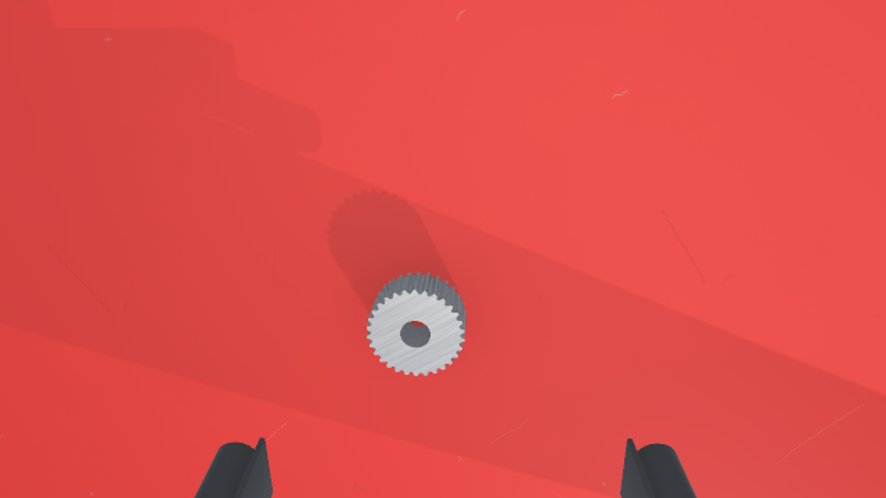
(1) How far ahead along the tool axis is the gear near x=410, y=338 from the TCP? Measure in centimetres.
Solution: 10.3
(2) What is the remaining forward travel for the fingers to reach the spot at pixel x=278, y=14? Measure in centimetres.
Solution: 11.6
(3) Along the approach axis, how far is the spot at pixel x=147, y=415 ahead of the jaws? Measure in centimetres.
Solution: 11.6
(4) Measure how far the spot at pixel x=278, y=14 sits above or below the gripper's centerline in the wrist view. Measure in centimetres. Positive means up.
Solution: 7.0
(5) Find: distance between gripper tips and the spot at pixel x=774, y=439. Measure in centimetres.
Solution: 18.0
